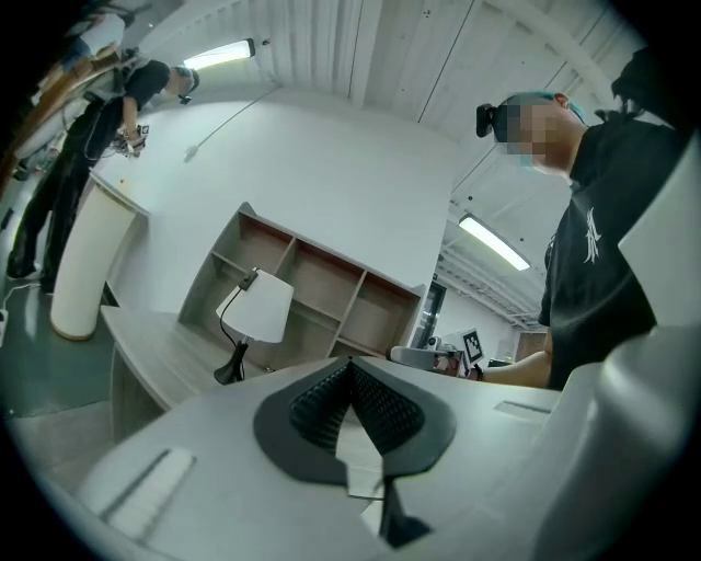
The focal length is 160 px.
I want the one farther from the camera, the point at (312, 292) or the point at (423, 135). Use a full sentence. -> Comparing the point at (312, 292) with the point at (423, 135), the object at greater depth is the point at (423, 135).
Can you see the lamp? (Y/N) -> Y
